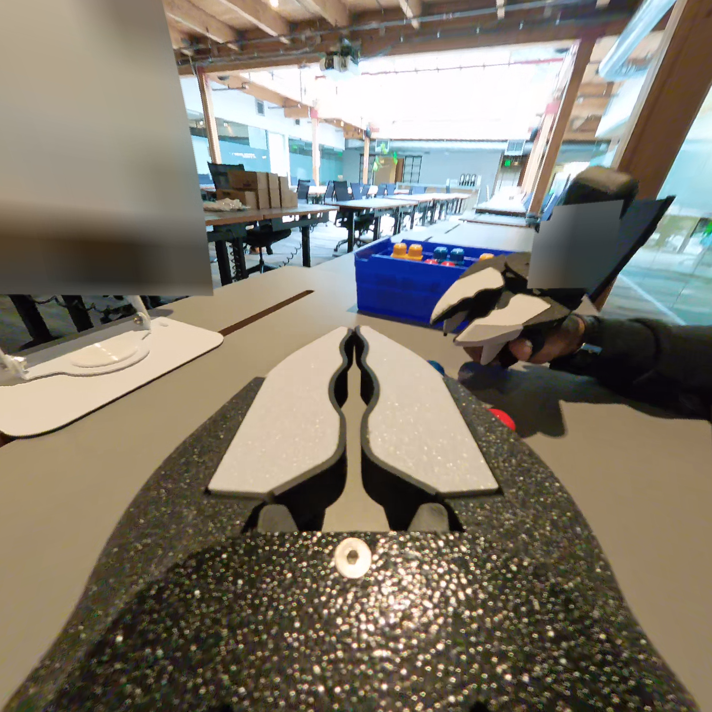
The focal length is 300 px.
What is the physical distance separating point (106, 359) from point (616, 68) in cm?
676.7

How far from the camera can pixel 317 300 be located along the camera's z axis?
0.585 meters

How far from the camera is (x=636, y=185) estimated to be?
0.216 m

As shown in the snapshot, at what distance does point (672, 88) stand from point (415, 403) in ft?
6.090

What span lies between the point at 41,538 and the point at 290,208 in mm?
2886

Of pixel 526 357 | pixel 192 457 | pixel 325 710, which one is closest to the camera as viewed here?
pixel 325 710

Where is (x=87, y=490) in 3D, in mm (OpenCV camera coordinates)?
(-195, 97, 216)

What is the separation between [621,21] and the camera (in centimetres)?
393.3

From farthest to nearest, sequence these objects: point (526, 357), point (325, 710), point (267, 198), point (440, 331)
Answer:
point (267, 198), point (440, 331), point (526, 357), point (325, 710)

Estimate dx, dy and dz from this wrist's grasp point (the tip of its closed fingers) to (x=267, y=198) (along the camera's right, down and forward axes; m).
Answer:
(-0.760, -1.338, 2.414)

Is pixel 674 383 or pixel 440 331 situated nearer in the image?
pixel 674 383

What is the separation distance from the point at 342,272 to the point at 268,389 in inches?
28.41

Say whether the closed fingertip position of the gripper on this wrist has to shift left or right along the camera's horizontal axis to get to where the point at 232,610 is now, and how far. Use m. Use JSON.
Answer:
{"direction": "left", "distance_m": 0.018}

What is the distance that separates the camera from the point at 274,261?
3689mm

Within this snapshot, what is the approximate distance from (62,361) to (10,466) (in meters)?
0.151

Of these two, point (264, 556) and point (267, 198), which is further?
point (267, 198)

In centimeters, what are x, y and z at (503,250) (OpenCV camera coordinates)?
(29.6, -21.0, 59.8)

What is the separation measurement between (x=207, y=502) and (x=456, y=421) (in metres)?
0.063

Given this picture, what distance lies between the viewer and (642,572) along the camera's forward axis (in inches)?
7.43

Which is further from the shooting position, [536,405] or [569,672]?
[536,405]

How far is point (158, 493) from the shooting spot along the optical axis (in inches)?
2.48

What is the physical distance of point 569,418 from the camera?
0.315 meters

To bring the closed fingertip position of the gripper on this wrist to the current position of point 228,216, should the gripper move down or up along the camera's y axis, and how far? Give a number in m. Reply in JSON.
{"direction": "up", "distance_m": 0.892}

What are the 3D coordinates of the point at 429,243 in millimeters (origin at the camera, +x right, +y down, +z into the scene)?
(156, -237, 628)

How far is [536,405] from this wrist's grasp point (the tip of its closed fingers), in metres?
0.281

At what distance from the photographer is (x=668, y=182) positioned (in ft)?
11.481

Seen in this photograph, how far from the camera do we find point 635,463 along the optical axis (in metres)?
0.266
